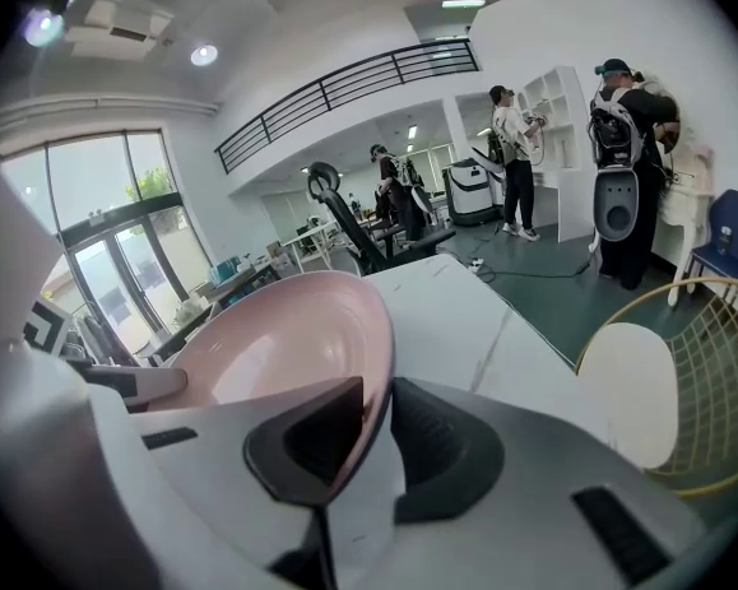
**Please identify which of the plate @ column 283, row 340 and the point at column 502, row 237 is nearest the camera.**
For the plate @ column 283, row 340 versus the point at column 502, row 237, closer to the camera is the plate @ column 283, row 340.

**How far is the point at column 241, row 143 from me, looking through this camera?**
In this image, the depth of the point at column 241, row 143 is roughly 3.37m.

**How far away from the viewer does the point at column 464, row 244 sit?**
The distance between the lens and the point at column 464, row 244 is 2.30m.

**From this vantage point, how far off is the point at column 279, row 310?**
In this image, the depth of the point at column 279, row 310 is roughly 0.17m.

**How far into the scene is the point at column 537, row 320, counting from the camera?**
The estimated depth of the point at column 537, row 320 from the camera is 0.98m.

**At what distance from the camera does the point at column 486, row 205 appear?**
Seen from the camera, the point at column 486, row 205 lies at a depth of 2.60m.

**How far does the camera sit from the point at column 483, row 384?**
Along the camera's viewing axis, the point at column 483, row 384 is 0.16m out.

